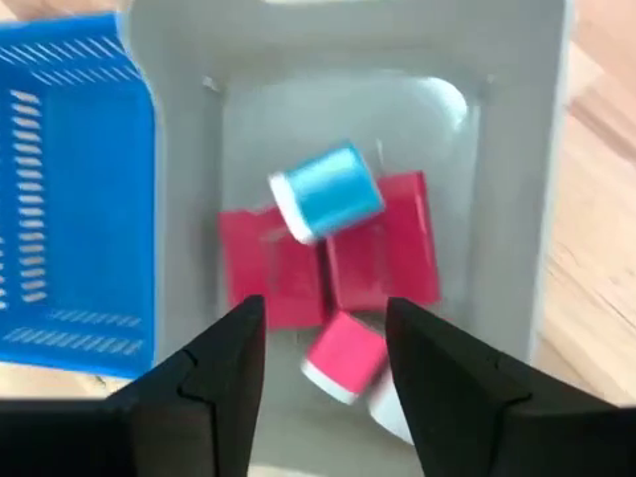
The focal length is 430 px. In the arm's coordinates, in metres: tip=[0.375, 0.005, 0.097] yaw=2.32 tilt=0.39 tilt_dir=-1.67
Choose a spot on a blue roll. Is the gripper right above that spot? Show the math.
Blue roll: pixel (323, 190)
Going straight down, the gripper lands at: (359, 273)
Offset right in the image ≈ -0.010 m
Offset up in the image ≈ 0.034 m
Image right, in the arm's axes = (cos(yaw), sin(yaw)) = (cos(2.32), sin(2.32)) = (-0.681, 0.732)
Image up, in the arm's axes = (-sin(yaw), cos(yaw)) = (-0.732, -0.681)
Move = offset right × image right + offset up × image up = -0.010 × (-0.681, 0.732) + 0.034 × (-0.732, -0.681) = (-0.018, -0.030) m
New position = tip + move = (0.375, 0.005) + (-0.018, -0.030) = (0.357, -0.025) m
Distance to move = √((-0.018)² + (-0.030)²) = 0.035 m
Lined up (within 0.02 m)? 0.035 ≥ 0.02, so no
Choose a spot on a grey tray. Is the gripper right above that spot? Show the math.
Grey tray: pixel (525, 199)
Going straight down, the gripper lands at: (359, 273)
Offset right in the image ≈ 0.055 m
Offset up in the image ≈ 0.030 m
Image right, in the arm's axes = (cos(yaw), sin(yaw)) = (cos(2.32), sin(2.32)) = (-0.681, 0.732)
Image up, in the arm's axes = (-sin(yaw), cos(yaw)) = (-0.732, -0.681)
Move = offset right × image right + offset up × image up = 0.055 × (-0.681, 0.732) + 0.030 × (-0.732, -0.681) = (-0.059, 0.020) m
New position = tip + move = (0.375, 0.005) + (-0.059, 0.020) = (0.316, 0.025) m
Distance to move = √((-0.059)² + 0.020²) = 0.062 m
Lined up (within 0.02 m)? 0.062 ≥ 0.02, so no
